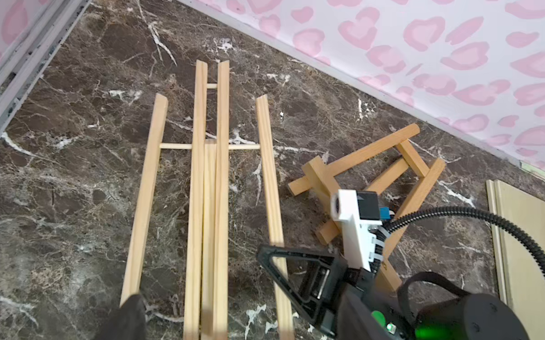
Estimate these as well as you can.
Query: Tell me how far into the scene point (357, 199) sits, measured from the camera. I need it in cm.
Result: 35.6 cm.
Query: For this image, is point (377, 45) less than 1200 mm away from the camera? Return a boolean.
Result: True
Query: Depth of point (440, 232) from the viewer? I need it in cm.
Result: 55.7 cm.
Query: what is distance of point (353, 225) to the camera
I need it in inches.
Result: 13.7 in.
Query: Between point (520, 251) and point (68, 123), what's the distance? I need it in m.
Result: 0.751 m.
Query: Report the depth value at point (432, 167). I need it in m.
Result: 0.545 m.
